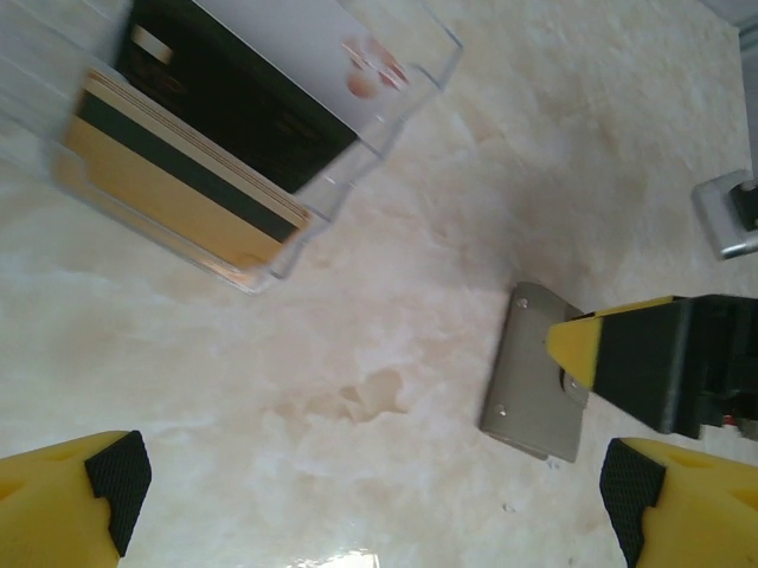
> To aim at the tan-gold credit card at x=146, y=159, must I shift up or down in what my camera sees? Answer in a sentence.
In this camera frame, the fingers aim at the tan-gold credit card once they move up.
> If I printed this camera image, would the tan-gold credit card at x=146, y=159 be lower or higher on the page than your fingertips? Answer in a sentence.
The tan-gold credit card at x=146, y=159 is higher in the camera image.
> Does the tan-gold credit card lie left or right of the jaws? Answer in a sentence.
Relative to my fingers, the tan-gold credit card is on my left.
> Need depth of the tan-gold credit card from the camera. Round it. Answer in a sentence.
Relative to the camera, the tan-gold credit card sits at a depth of 17 cm.
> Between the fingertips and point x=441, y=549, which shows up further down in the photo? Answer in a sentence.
Point x=441, y=549 is further down in the photo.
